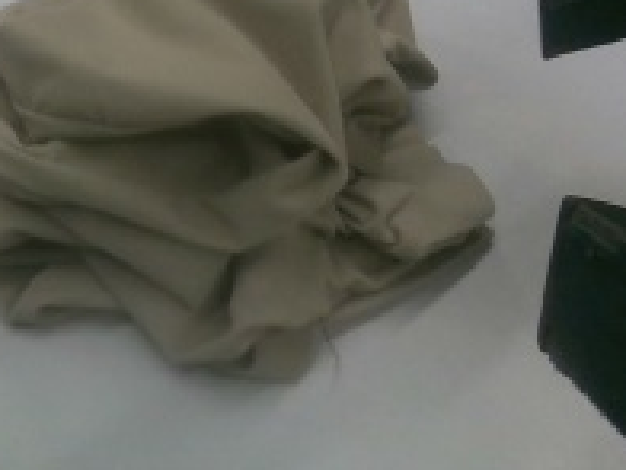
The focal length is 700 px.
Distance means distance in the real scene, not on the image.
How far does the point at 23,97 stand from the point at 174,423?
10.4cm

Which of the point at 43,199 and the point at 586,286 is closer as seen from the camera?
the point at 586,286

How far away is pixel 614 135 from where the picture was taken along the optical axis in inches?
14.63

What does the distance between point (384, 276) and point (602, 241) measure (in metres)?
0.160

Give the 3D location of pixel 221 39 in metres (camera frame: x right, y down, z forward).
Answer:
(-0.026, -0.055, 0.192)

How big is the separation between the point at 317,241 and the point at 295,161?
0.140 ft

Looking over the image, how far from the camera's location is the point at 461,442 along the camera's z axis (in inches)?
8.67

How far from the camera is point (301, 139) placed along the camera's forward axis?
185 mm

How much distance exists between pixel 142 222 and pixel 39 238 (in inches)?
1.97

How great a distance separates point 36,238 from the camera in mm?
220

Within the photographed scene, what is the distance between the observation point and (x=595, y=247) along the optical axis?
9.1cm

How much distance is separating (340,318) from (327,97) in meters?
0.079

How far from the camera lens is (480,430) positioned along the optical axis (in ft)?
0.738

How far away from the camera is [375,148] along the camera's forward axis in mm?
253

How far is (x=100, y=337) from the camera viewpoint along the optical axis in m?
0.213

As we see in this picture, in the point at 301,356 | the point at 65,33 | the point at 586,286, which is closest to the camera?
the point at 586,286

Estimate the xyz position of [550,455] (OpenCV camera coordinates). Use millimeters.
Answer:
(68, 64, 225)

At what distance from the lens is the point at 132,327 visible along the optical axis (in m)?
0.218

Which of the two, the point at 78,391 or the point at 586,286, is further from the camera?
the point at 78,391

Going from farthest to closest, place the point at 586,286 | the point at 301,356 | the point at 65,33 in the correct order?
the point at 301,356, the point at 65,33, the point at 586,286

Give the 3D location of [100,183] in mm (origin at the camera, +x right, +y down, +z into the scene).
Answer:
(-60, -14, 188)

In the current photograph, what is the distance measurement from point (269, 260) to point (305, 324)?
21 millimetres

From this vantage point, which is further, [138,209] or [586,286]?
[138,209]
